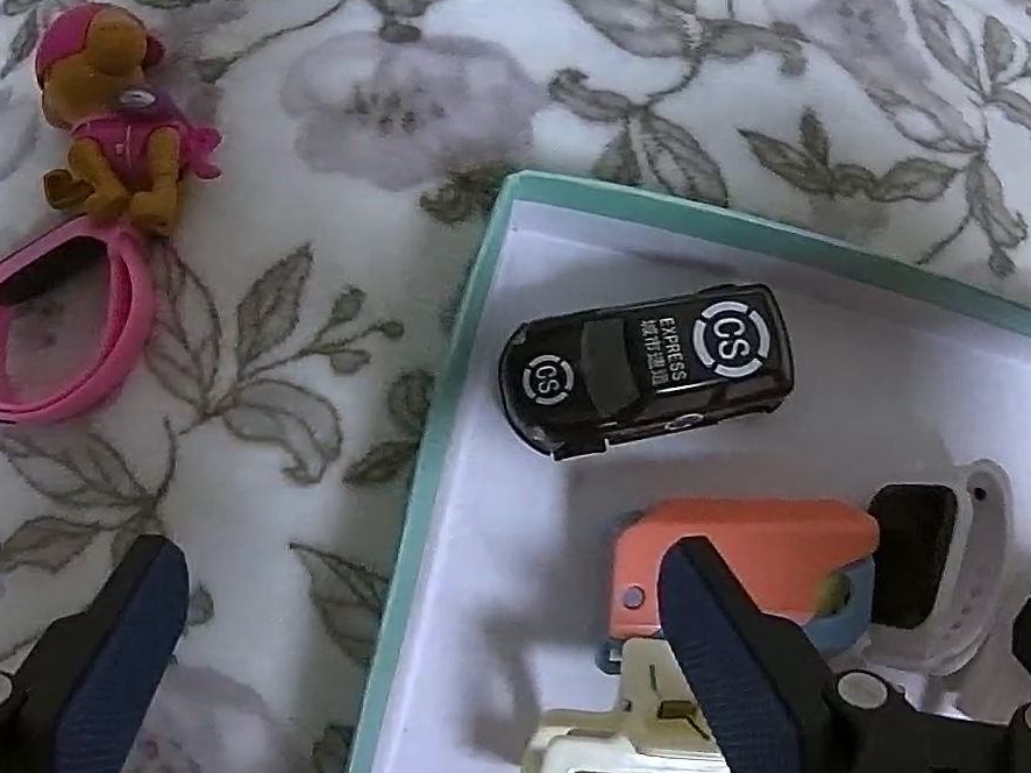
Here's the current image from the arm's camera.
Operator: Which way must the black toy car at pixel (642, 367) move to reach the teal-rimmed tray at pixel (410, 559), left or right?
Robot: left
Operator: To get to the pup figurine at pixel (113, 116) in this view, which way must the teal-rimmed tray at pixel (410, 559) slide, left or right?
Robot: left
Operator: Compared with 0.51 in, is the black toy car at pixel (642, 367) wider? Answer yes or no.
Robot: yes
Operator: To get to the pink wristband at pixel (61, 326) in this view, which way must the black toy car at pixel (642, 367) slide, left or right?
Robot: left
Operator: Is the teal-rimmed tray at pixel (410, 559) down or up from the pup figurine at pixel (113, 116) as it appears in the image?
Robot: down
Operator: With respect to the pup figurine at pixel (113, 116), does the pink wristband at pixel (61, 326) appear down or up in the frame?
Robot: down
